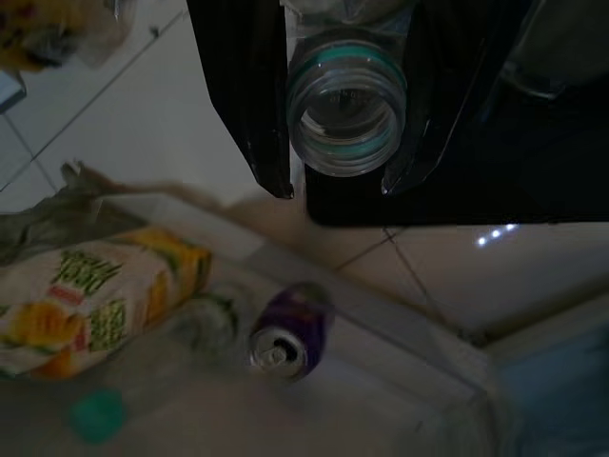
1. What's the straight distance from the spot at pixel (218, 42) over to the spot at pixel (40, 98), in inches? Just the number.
40.5
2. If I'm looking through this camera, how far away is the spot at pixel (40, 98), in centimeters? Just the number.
85.7
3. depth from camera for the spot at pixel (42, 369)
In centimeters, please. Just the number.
24.9
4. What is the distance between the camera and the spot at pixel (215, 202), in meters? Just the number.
0.801
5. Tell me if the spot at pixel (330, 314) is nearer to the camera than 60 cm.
Yep
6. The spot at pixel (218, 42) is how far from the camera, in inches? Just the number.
2.5
